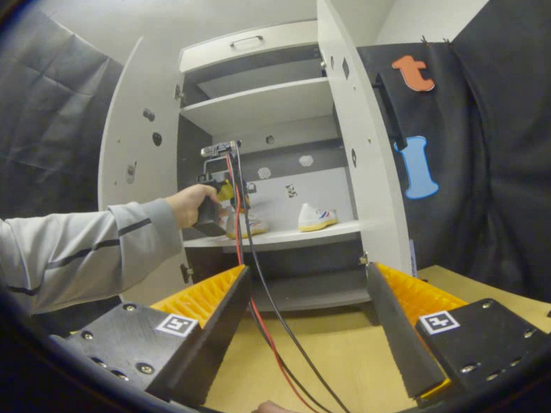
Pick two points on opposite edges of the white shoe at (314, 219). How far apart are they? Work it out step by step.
True span: about 8.5 cm
Edges: (299, 216), (332, 224)
Span in pixels = sqrt((332 - 299)^2 + (224 - 216)^2) = 34 px
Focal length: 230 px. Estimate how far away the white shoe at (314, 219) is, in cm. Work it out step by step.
Depth = focal length * true span / span in pixels = 230 * 8.5 / 34 = 57.5 cm
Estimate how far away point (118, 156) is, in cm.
32.2
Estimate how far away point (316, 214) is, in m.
0.54
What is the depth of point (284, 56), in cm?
63.5
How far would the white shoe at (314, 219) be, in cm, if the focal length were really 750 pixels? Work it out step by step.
Depth = focal length * true span / span in pixels = 750 * 8.5 / 34 = 187.5 cm
